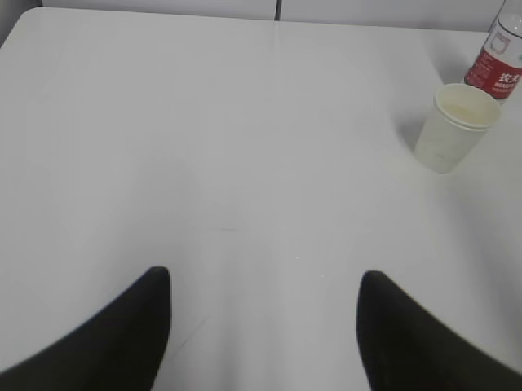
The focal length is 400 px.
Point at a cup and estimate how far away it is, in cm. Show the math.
Location: (465, 110)
Opposite edges: (432, 109), (474, 145)
Size in the image = √((474 − 432)² + (145 − 109)²) = 55 px
True size ≈ 5.8 cm
Depth = focal length × true size ÷ size in the image = 400 × 5.8 ÷ 55 = 42.2 cm
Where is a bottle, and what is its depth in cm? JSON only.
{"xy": [495, 72], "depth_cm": 50.3}
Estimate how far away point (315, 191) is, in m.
0.433
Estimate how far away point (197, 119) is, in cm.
48.9
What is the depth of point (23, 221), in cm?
37.1
